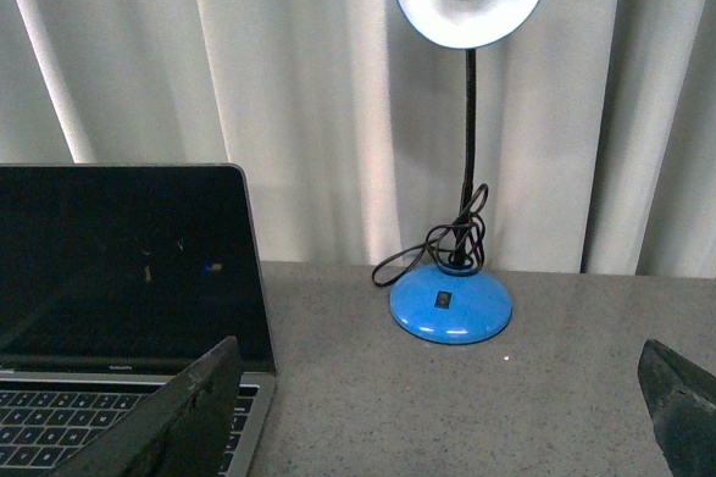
Give the lateral move that would center the gripper on the white-lined shade at <468, 22>.
Seen from the wrist camera, the white-lined shade at <468, 22> is offset from the fingertips by 52 millimeters right.
Align with the blue lamp at <451, 303>: left or right?
Measured against the claw, the blue lamp at <451, 303> lies right.
How far must the end effector move forward until its tips are level with the white-lined shade at <468, 22>?
Counting only the direction the gripper points, the white-lined shade at <468, 22> is ahead of the jaw tips by 342 millimeters.
Robot self-check: advance 700 millimeters in gripper direction; still short of the blue lamp at <451, 303>?
no
The white-lined shade at <468, 22>: does the gripper go up or down in its camera picture to point straight at it?
In this camera frame, the fingers aim at the white-lined shade at <468, 22> once they move up.
